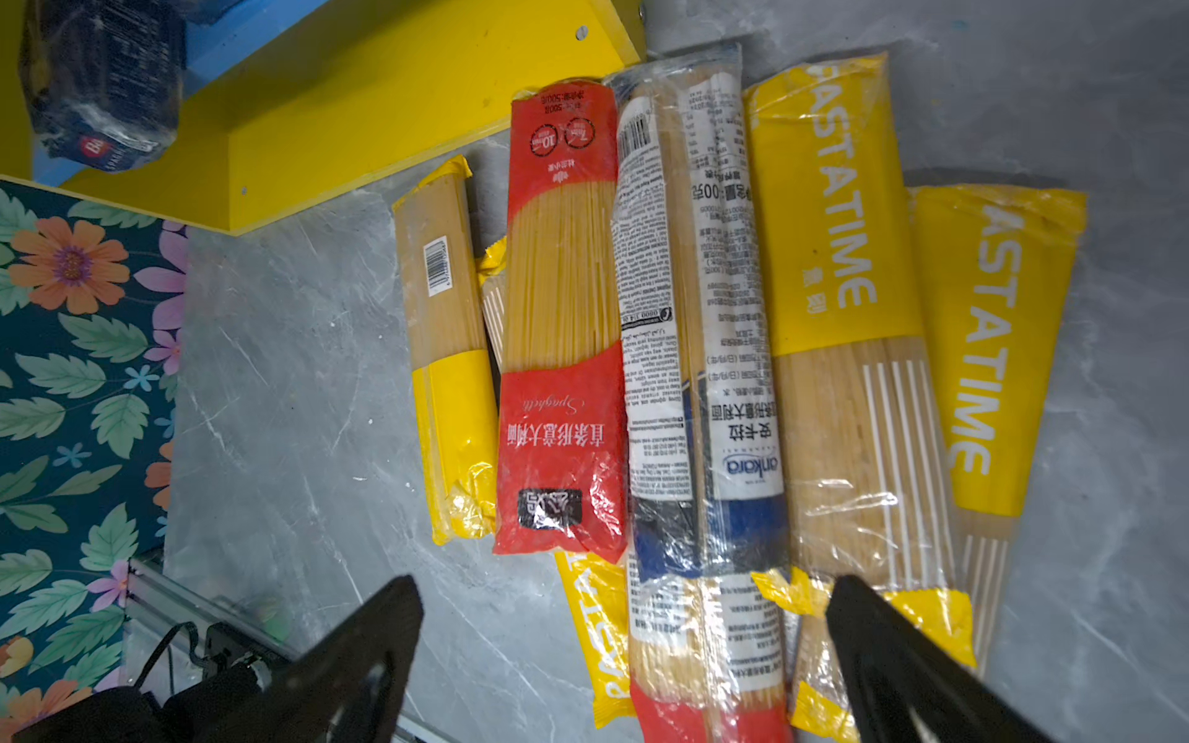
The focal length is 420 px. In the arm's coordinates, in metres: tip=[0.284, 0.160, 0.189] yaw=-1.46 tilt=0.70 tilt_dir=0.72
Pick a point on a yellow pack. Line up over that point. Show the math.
Yellow pack: at (993, 236)
Spot straight below the gripper: (721, 492)
Offset right in the image ~ 0.117 m
Offset up in the image ~ 0.109 m
Image right, in the arm's axes = (cos(yaw), sin(yaw)) = (cos(-1.46), sin(-1.46)) = (0.111, -0.994)
Image up, in the arm's axes = (-sin(yaw), cos(yaw)) = (0.994, 0.111)
Move = offset right * image right + offset up * image up = 0.117 * (0.111, -0.994) + 0.109 * (0.994, 0.111) = (0.121, -0.104) m
New position = tip + move = (0.284, 0.160) + (0.121, -0.104) = (0.405, 0.056) m
Length of the move = sqrt(0.121**2 + (-0.104)**2) = 0.160 m
Lined up before the move (within 0.02 m)? 0.160 >= 0.02, so no
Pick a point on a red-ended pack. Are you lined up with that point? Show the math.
Red-ended pack: at (563, 424)
Spot straight below the gripper: (721, 492)
Offset right in the image ~ -0.089 m
Offset up in the image ~ 0.027 m
Image right, in the arm's axes = (cos(yaw), sin(yaw)) = (cos(-1.46), sin(-1.46)) = (0.111, -0.994)
Image up, in the arm's axes = (-sin(yaw), cos(yaw)) = (0.994, 0.111)
Move = offset right * image right + offset up * image up = -0.089 * (0.111, -0.994) + 0.027 * (0.994, 0.111) = (0.017, 0.091) m
New position = tip + move = (0.284, 0.160) + (0.017, 0.091) = (0.301, 0.251) m
Length of the move = sqrt(0.017**2 + 0.091**2) = 0.093 m
Lined up (within 0.02 m)? 0.093 >= 0.02, so no
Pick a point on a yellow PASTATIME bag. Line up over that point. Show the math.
Yellow PASTATIME bag: at (592, 579)
Spot straight below the gripper: (721, 492)
Offset right in the image ~ -0.089 m
Offset up in the image ~ -0.064 m
Image right, in the arm's axes = (cos(yaw), sin(yaw)) = (cos(-1.46), sin(-1.46)) = (0.111, -0.994)
Image up, in the arm's axes = (-sin(yaw), cos(yaw)) = (0.994, 0.111)
Move = offset right * image right + offset up * image up = -0.089 * (0.111, -0.994) + (-0.064) * (0.994, 0.111) = (-0.073, 0.081) m
New position = tip + move = (0.284, 0.160) + (-0.073, 0.081) = (0.211, 0.241) m
Length of the move = sqrt((-0.073)**2 + 0.081**2) = 0.109 m
Lined up before the move (within 0.02 m)? 0.109 >= 0.02, so no
